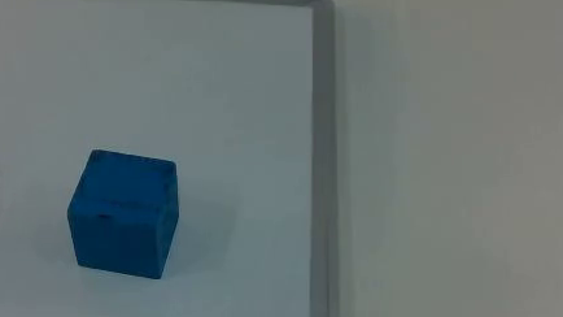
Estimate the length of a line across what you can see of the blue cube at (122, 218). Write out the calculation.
Real size ≈ 7.0 cm
Opposite edges: (113, 272), (133, 154)
Apparent size = √((133 − 113)² + (272 − 154)²) = 120 px
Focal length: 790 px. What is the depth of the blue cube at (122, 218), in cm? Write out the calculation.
Depth = focal length × real size / apparent size = 790 × 7.0 / 120 = 46.1 cm
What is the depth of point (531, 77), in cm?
58.1
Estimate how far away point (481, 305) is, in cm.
45.4
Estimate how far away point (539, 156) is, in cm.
53.0
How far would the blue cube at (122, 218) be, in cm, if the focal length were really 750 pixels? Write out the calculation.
Depth = focal length × real size / apparent size = 750 × 7.0 / 120 = 43.8 cm
